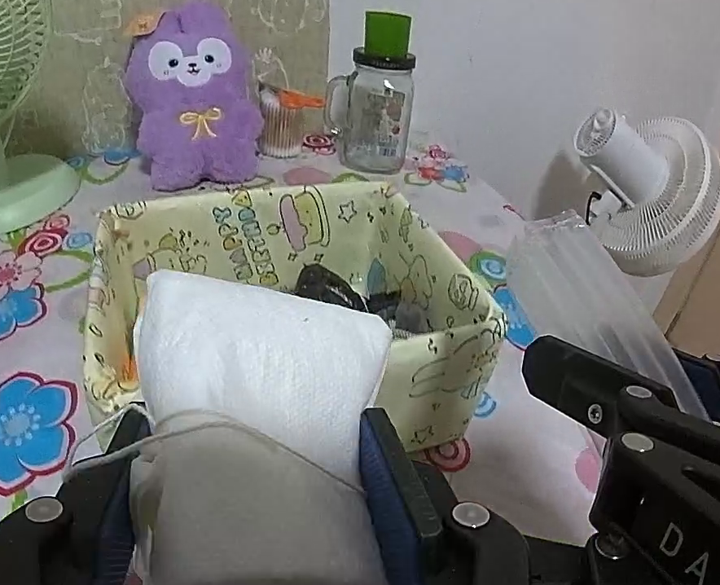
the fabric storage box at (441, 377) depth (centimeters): 23.6
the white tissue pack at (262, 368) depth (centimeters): 10.5
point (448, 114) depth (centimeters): 72.9
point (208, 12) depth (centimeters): 49.5
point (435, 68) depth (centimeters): 67.3
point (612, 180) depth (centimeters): 71.6
